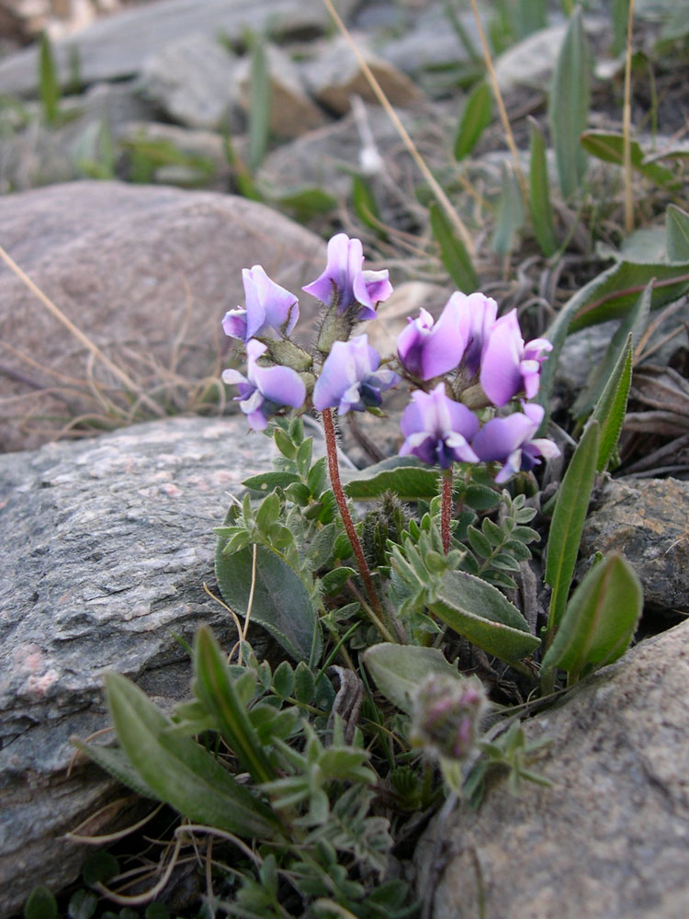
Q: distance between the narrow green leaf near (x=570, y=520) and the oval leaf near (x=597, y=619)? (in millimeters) 22
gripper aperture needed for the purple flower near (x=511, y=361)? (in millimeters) 10
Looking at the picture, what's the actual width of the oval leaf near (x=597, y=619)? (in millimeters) 12
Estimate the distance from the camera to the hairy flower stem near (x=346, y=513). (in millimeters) 203
